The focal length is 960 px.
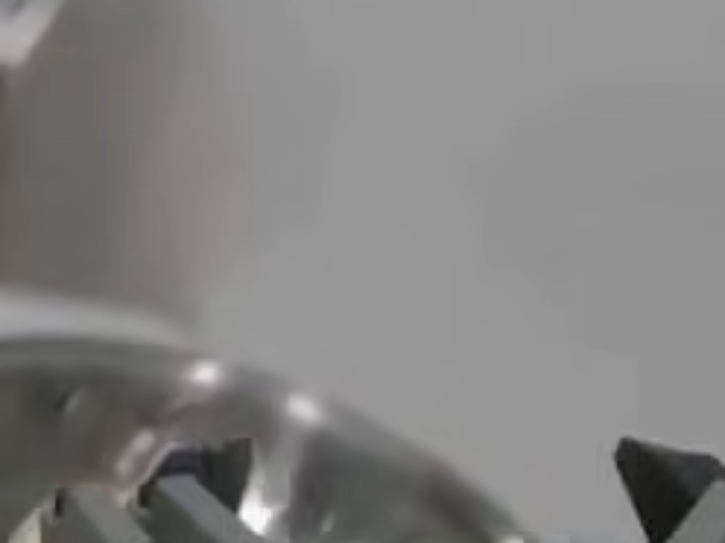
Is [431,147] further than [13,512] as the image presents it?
Yes

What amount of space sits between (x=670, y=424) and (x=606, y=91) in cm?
23.3

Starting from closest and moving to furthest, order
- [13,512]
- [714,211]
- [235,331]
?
[13,512]
[714,211]
[235,331]

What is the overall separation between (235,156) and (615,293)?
0.570 meters

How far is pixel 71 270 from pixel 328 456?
1038 millimetres

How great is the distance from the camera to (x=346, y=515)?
447 millimetres

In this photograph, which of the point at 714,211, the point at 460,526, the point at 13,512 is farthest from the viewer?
the point at 714,211

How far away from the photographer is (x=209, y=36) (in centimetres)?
118.5

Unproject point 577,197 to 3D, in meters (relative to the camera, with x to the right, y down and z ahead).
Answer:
(0.150, -0.052, 0.660)

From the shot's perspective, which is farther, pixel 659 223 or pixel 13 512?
pixel 659 223

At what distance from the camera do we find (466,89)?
775mm

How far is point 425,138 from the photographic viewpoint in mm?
807

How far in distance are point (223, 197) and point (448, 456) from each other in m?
0.480

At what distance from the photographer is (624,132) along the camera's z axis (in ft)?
2.087

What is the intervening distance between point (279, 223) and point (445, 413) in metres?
0.326

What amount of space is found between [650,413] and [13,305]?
1.578 feet

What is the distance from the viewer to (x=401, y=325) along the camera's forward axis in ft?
2.581

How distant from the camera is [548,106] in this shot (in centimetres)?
69.7

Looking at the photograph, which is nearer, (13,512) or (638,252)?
(13,512)

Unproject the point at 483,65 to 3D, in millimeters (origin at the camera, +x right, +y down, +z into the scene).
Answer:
(98, -166, 763)

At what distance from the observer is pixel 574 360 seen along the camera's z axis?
0.635 metres

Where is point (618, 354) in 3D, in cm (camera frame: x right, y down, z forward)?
(16.3, 5.3, 60.7)

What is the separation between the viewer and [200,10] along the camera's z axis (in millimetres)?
1220
